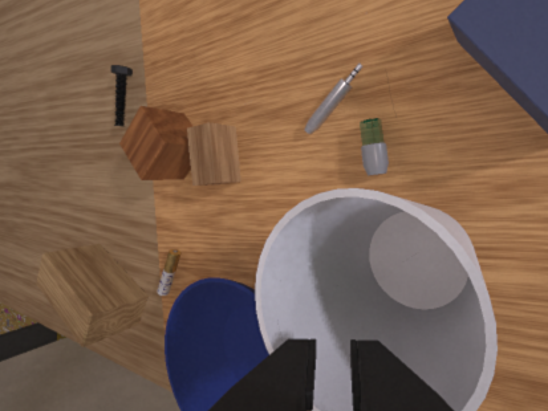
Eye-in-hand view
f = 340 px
### What is the depth value of the plug @ (x=331, y=102)?
It's roughly 21 cm from the lens.

### in gripper-cam coordinates, is the plug @ (x=373, y=147) an up move or a down move?
Move the hand up.

### Give the two-axis move, ignoring depth, that centers the gripper on the block @ (x=214, y=154).
Move 9 cm to the left and 3 cm up to align with the block @ (x=214, y=154).

### In the gripper's own coordinates, how far up or down is the cube @ (x=158, y=145) from its approach axis?
I'd say 3 cm up.

